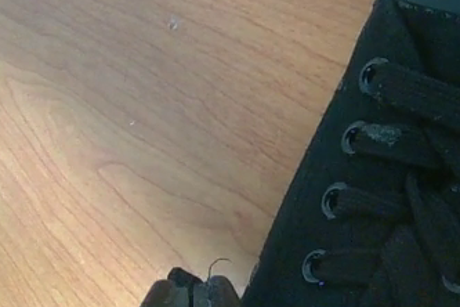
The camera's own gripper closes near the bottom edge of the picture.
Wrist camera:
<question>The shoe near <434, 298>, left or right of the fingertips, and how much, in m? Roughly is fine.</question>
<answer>0.05 m right</answer>
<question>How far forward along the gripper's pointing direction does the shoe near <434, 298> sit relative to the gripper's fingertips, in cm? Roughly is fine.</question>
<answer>2 cm</answer>
